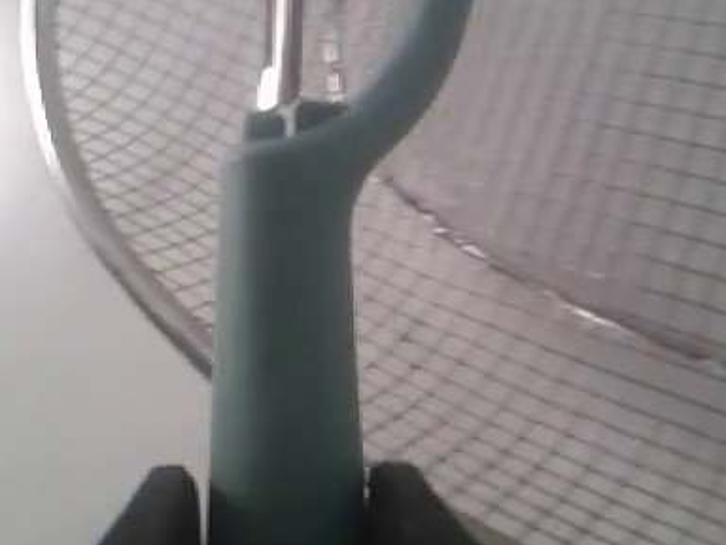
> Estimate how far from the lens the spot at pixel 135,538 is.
9.6 centimetres
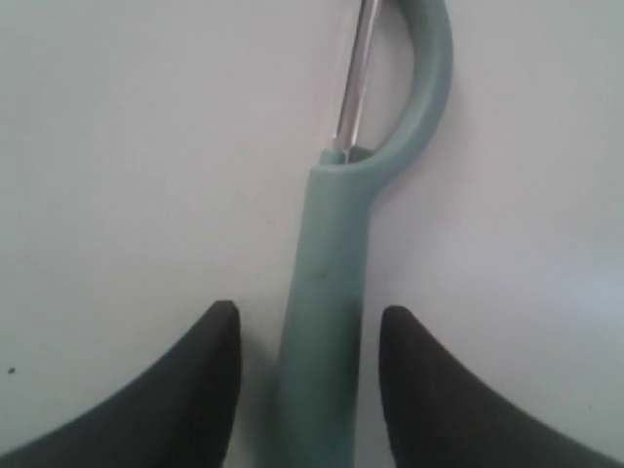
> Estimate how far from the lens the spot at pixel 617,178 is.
15.8 centimetres
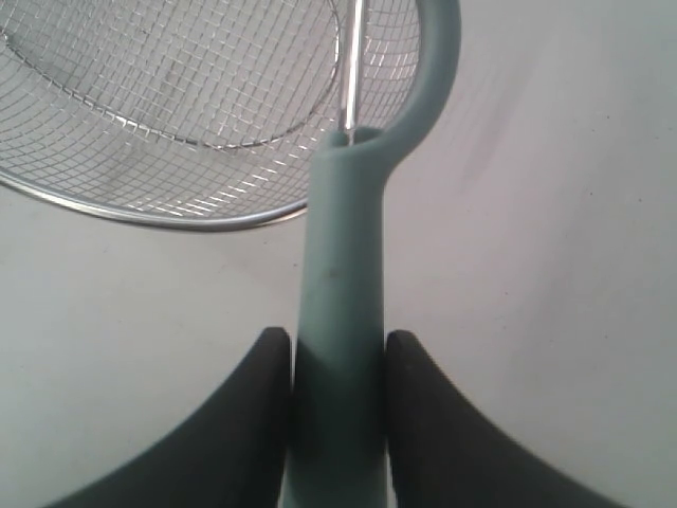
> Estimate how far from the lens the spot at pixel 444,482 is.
6.3 centimetres
